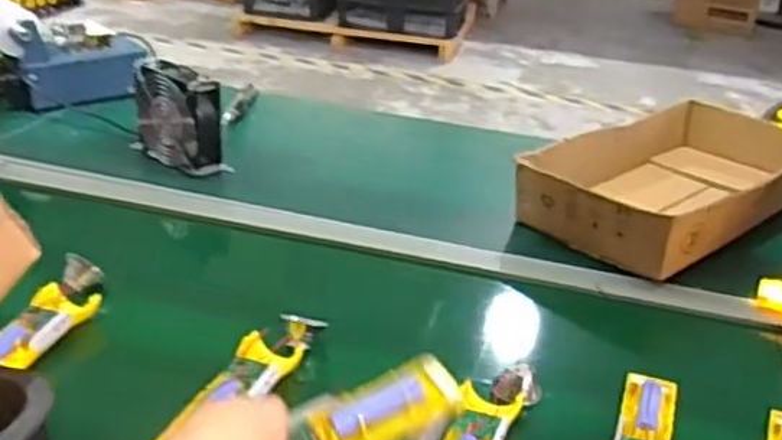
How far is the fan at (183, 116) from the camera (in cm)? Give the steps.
Edge pixels: (183, 65), (183, 172)
Real span: about 13.6 cm
Span in the image = 172 - 65 = 107 px
Focal length: about 870 px
Depth = focal length * real span / span in the image = 870 * 13.6 / 107 = 110.6 cm
